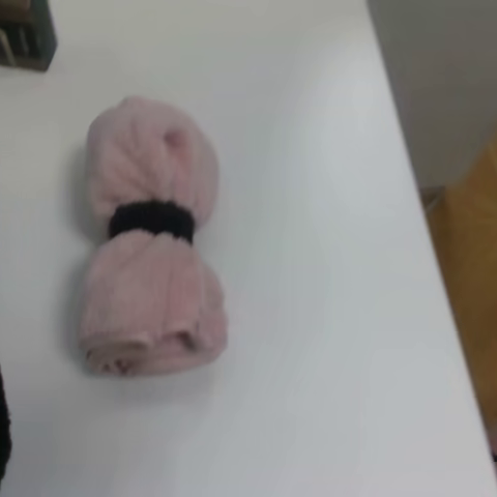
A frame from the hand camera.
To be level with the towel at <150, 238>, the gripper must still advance 257 mm.
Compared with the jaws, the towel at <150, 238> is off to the left.
